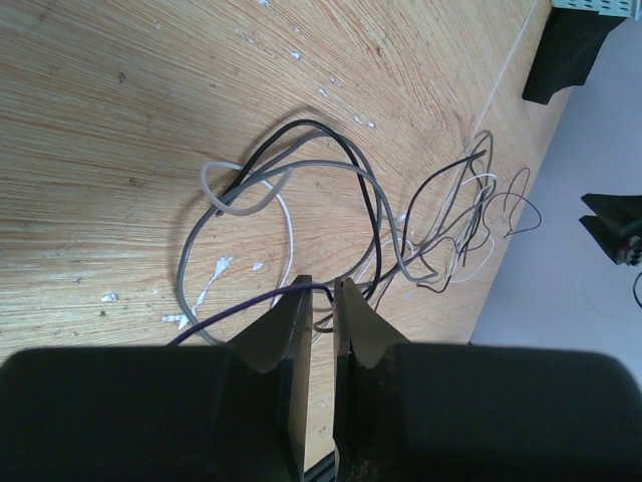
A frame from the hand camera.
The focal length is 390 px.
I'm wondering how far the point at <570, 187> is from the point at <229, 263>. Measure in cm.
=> 79.6 centimetres
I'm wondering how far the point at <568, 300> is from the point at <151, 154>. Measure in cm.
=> 84.3 centimetres
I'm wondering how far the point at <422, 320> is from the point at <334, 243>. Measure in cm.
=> 27.5 centimetres
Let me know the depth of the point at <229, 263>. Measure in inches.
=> 7.4 inches
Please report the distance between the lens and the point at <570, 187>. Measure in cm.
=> 76.6 centimetres
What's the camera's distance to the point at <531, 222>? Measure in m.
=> 0.802 metres
